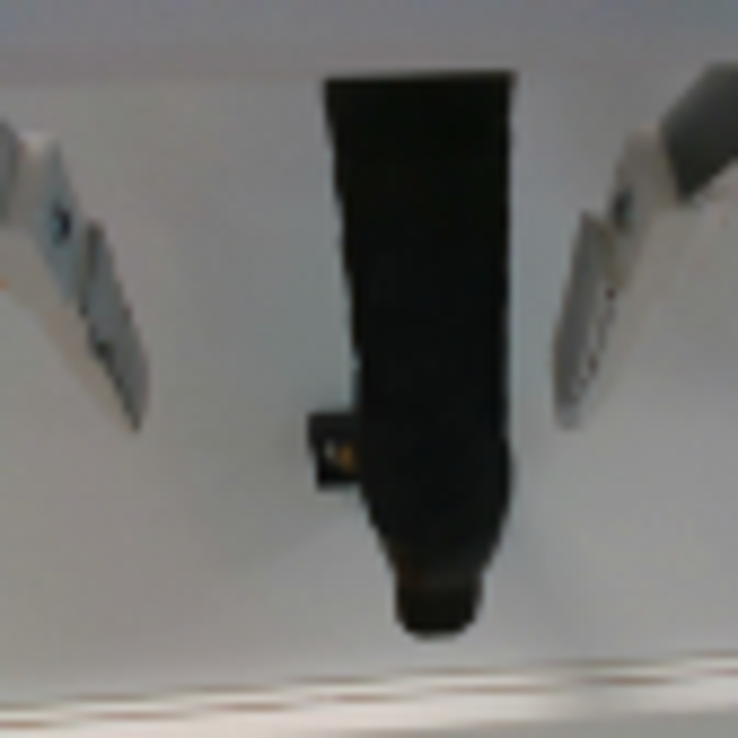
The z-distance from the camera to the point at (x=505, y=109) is 145 mm.
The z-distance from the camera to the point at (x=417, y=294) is 158 mm.
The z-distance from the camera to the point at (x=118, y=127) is 220 mm.
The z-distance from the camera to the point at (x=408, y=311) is 161 mm.
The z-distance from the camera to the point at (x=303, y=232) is 234 mm.
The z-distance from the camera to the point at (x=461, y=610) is 207 mm.
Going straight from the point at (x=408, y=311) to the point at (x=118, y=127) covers 101 mm.
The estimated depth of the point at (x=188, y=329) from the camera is 247 mm.
